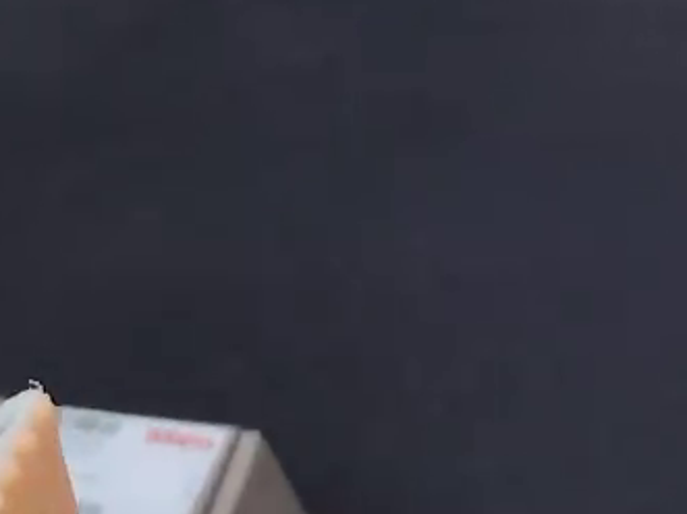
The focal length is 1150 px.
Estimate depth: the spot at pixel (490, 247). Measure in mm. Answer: 518 millimetres
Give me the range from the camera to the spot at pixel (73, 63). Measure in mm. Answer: 746 millimetres
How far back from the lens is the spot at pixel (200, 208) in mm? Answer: 596 millimetres
